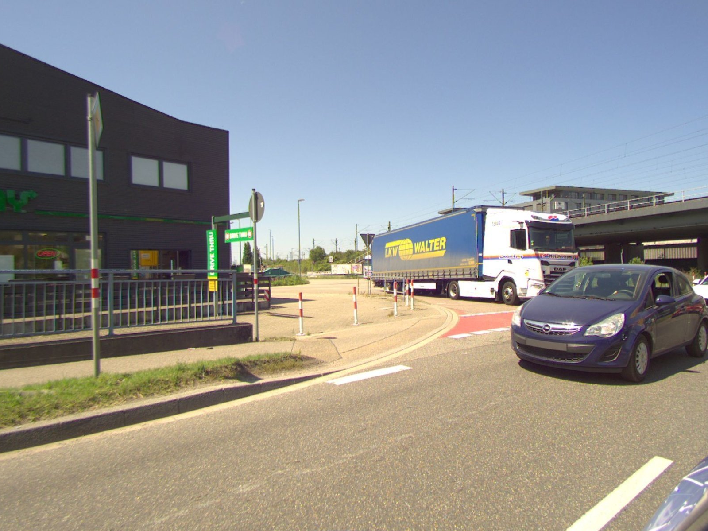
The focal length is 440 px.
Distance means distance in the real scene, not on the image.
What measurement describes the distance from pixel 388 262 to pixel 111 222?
17742 millimetres

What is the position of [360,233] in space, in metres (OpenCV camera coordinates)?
(0.33, -1.66, 23.62)

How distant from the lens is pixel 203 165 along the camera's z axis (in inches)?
715

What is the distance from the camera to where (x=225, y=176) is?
1888 cm

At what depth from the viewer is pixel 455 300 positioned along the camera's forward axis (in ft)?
66.1

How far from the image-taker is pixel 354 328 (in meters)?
11.1

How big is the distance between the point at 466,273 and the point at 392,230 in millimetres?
8993

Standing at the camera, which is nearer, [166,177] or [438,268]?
[166,177]

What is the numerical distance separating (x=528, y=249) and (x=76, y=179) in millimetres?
16508

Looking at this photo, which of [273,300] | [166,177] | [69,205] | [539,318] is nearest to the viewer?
[539,318]

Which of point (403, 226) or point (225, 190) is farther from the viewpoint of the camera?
point (403, 226)

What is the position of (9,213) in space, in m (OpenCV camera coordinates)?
(-10.63, -1.55, 13.33)

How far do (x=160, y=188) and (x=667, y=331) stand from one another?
53.6 ft

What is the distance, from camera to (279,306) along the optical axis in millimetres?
17354

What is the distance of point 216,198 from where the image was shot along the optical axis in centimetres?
1859

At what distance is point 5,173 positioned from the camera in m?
13.2

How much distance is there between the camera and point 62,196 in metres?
14.4

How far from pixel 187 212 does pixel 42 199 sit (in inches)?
194

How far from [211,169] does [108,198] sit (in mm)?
4363

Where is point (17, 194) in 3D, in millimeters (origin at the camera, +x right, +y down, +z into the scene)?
(-10469, -2127, 13452)

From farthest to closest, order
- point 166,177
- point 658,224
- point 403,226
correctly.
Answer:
point 658,224, point 403,226, point 166,177

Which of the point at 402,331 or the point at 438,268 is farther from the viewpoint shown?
the point at 438,268

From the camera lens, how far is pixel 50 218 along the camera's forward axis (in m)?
14.1
